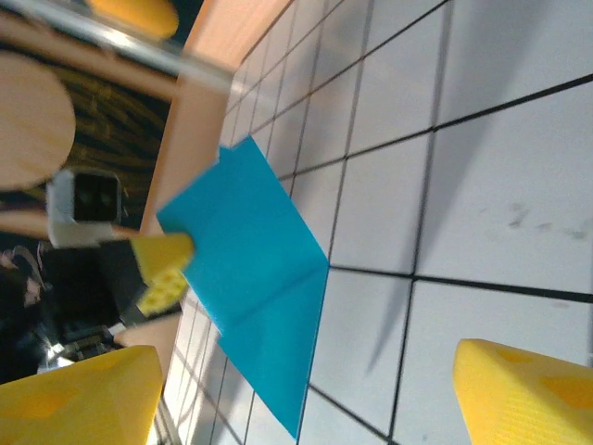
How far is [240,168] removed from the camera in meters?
0.238

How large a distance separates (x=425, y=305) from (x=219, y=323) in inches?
5.33

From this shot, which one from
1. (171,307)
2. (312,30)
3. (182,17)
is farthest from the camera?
(182,17)

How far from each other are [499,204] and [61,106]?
0.822m

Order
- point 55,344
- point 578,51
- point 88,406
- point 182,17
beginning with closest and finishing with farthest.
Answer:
point 88,406
point 578,51
point 55,344
point 182,17

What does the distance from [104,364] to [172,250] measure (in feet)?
0.568

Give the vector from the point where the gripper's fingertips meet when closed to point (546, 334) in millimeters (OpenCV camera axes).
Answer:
(108, 13, 66)

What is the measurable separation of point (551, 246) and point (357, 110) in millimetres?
213

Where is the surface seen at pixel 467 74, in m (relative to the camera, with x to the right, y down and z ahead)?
(0.108, -0.096, 0.230)

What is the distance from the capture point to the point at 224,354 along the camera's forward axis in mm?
491

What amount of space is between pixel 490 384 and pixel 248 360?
190 millimetres

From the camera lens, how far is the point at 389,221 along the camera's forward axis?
264 mm

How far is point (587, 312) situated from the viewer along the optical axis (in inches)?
5.81

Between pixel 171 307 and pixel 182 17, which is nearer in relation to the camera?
pixel 171 307

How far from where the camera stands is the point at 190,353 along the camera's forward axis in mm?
634

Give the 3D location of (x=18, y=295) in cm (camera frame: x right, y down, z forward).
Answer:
(-21.7, 5.4, 28.2)

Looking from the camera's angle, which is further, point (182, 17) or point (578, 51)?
point (182, 17)

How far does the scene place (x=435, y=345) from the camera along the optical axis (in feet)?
0.679

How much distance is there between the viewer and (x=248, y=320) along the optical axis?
0.242 meters

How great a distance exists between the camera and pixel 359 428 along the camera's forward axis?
0.244m

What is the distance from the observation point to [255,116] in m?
0.605

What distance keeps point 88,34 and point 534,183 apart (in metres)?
0.871

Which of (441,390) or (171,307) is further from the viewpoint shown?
(171,307)

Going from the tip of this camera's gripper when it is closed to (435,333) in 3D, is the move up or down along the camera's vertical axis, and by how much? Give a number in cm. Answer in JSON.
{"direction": "down", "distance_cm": 2.7}

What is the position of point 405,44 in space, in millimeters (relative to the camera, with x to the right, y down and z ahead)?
(88, -146, 292)

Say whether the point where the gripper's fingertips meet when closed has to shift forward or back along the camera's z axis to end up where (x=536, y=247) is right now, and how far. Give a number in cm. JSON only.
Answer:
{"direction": "forward", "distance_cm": 7.8}

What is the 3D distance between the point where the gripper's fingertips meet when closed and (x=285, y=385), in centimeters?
15.9
